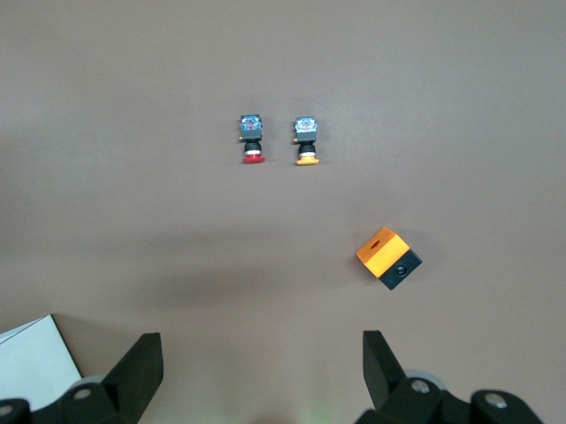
Operator: What's the range from the camera to pixel (289, 247)?
Options: 342 mm | 625 mm
Robot: 625 mm
Operator: Under 360 mm from the camera, pixel (234, 127)?
Options: No | Yes
Robot: No
Operator: Please determine how far apart pixel (234, 127) and pixel (25, 151) are.
Options: 200 mm | 56 mm | 378 mm | 106 mm
Robot: 378 mm
